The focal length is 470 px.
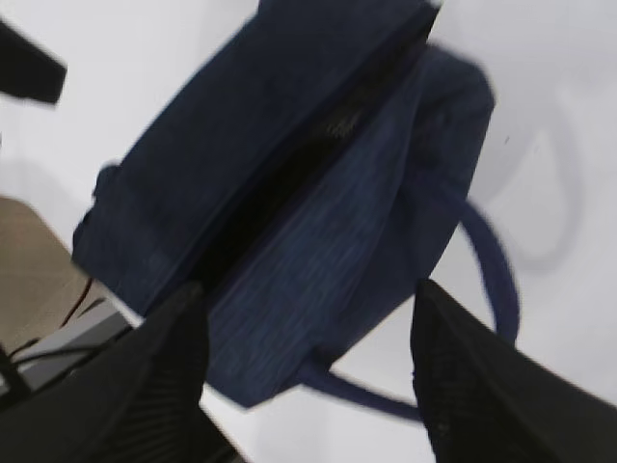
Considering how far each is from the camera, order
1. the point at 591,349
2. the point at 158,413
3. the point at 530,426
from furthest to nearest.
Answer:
the point at 591,349
the point at 158,413
the point at 530,426

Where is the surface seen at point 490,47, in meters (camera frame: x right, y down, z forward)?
(0.149, -0.138, 0.396)

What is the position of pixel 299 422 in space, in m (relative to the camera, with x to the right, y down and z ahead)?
(-0.010, 0.172, 0.394)

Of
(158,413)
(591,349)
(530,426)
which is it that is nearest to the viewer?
(530,426)

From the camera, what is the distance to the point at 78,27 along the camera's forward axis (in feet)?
1.502

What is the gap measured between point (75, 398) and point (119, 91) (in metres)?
0.426

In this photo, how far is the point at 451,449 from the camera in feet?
0.297

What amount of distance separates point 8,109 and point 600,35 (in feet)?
1.756

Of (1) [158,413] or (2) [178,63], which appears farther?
(2) [178,63]

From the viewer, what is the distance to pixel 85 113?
1.473 feet

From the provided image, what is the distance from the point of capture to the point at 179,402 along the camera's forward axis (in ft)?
0.322

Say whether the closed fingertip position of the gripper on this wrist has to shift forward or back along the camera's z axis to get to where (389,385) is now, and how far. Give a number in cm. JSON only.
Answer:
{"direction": "forward", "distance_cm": 26.2}

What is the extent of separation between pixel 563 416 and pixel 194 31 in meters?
0.445

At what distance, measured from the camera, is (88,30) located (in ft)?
1.495

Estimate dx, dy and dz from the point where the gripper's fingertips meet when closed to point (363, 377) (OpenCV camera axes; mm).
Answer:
(44, 108, 266)

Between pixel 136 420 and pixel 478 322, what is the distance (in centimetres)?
6.5

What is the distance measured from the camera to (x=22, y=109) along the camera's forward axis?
0.461 metres

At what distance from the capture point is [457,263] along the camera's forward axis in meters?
0.383

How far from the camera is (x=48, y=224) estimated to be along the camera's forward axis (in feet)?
1.462

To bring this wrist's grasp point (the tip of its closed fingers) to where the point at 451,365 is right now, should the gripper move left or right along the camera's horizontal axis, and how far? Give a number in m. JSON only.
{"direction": "right", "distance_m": 0.028}

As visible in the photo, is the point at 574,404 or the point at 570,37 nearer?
the point at 574,404

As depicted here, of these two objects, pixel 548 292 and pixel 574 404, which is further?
pixel 548 292

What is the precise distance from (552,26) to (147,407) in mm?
427

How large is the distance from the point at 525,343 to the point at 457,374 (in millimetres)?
323

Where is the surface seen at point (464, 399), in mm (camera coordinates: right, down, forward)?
(27, 33, 84)

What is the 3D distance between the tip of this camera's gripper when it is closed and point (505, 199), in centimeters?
30.6

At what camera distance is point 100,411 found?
67 mm
